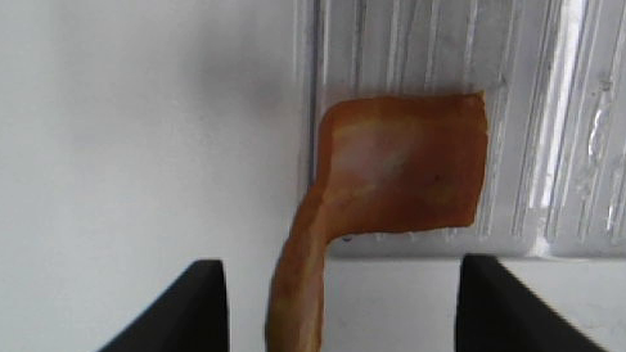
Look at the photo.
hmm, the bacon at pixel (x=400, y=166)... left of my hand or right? Looks like right.
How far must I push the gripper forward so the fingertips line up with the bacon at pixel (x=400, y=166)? It's 2.8 in.
